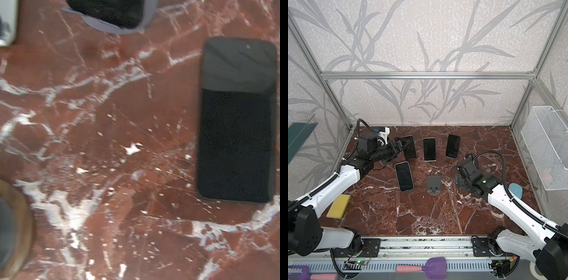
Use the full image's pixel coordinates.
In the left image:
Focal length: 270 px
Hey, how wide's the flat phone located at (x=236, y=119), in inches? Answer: 2.9 in.
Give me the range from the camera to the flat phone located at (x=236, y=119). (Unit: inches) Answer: 9.8 in.
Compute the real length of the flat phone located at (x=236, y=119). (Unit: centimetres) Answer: 14.7 cm.
